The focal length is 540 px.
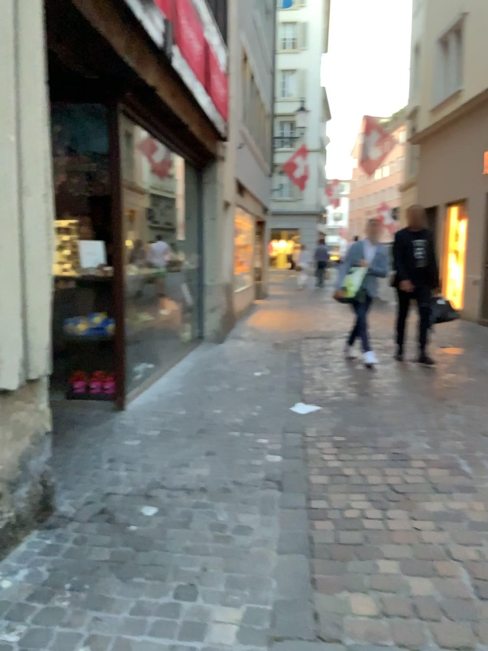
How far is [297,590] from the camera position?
2029 millimetres

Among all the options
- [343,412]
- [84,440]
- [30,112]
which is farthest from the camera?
[343,412]

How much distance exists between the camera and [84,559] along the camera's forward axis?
7.07 ft

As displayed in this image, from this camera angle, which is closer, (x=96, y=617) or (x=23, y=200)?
(x=96, y=617)

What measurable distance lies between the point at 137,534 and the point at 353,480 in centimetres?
123

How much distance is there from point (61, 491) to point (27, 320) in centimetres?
102

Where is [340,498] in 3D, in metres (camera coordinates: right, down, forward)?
(0.50, 0.92, 2.77)

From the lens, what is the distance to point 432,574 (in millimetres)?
2090

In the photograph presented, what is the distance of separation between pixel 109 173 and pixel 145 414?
188cm

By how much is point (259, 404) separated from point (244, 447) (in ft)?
3.35

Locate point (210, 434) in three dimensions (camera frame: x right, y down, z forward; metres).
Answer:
(-0.22, 0.80, 3.72)

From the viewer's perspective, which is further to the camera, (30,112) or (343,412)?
(343,412)

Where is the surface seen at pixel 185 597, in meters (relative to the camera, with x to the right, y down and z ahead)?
(-0.21, 1.00, 1.96)

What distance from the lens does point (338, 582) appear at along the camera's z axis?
2.07 meters

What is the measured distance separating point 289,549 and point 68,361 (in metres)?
3.02

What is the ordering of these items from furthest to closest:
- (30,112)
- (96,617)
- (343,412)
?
(343,412)
(30,112)
(96,617)

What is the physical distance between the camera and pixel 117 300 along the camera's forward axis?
4.60 metres

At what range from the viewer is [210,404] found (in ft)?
14.6

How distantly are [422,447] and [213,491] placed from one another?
1428mm

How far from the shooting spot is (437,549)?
2.26m

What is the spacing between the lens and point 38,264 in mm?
2189

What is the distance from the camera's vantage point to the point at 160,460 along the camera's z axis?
3.24 metres

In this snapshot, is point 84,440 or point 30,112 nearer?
point 30,112
